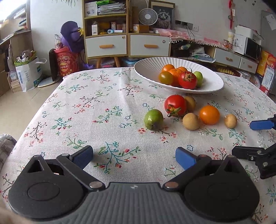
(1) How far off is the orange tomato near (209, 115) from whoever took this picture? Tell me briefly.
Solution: It's roughly 17.8 centimeters from the lens.
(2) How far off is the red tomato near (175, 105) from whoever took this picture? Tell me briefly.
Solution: It's roughly 18.9 centimeters from the lens.
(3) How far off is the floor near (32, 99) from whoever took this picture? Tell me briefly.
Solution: It's roughly 91.4 centimeters from the lens.
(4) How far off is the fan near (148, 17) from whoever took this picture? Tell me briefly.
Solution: It's roughly 92.6 centimeters from the lens.
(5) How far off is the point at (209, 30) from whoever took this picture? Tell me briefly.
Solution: It's roughly 110.3 centimeters from the lens.
